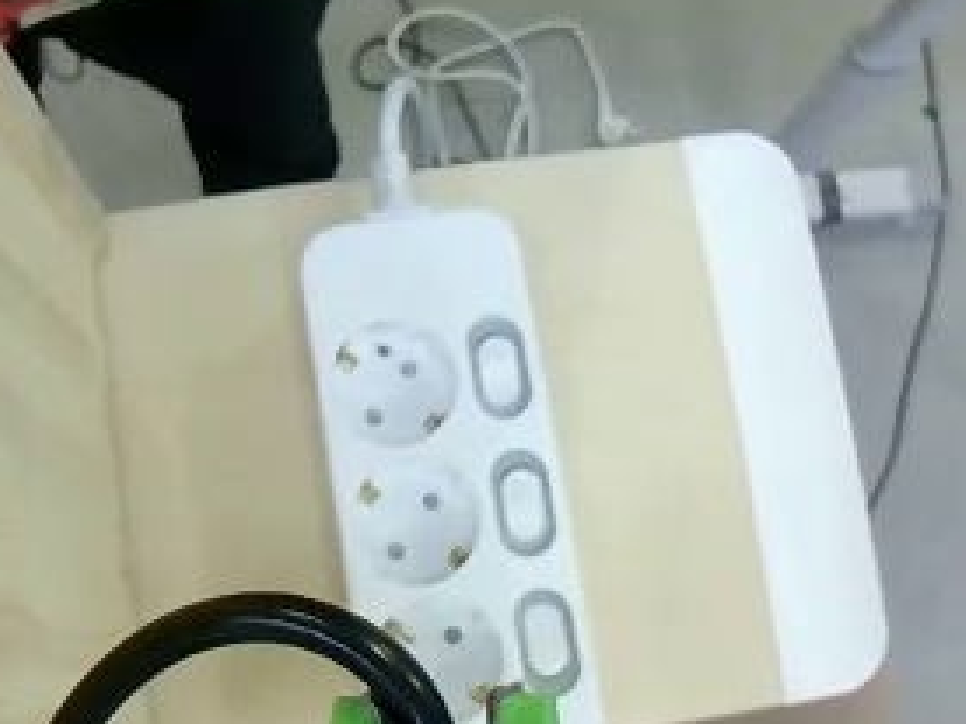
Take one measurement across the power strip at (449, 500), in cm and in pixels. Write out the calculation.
Actual size ≈ 15.1 cm
Edge pixels: (399, 209), (484, 699)
Apparent size = √((484 - 399)² + (699 - 209)²) = 497 px
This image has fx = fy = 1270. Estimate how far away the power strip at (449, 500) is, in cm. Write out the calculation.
Depth = focal length · actual size / apparent size = 1270 · 15.1 / 497 = 38.6 cm
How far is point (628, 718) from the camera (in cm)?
40.7
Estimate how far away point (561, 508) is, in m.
0.379
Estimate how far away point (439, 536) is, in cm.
37.3
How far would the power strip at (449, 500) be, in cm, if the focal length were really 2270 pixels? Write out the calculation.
Depth = focal length · actual size / apparent size = 2270 · 15.1 / 497 = 69.0 cm
